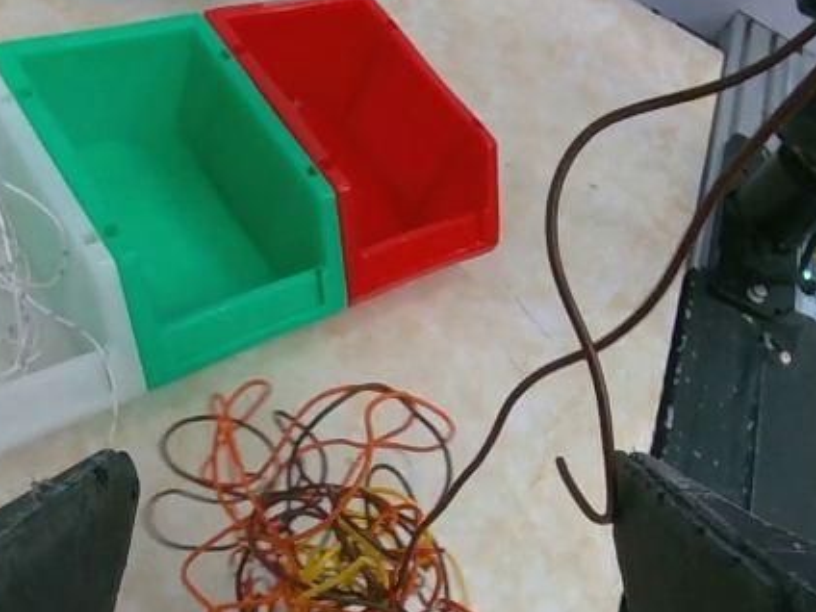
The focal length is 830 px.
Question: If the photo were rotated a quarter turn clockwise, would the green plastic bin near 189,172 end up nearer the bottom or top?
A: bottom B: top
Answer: B

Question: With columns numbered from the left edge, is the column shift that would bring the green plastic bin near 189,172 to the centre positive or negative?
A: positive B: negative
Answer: A

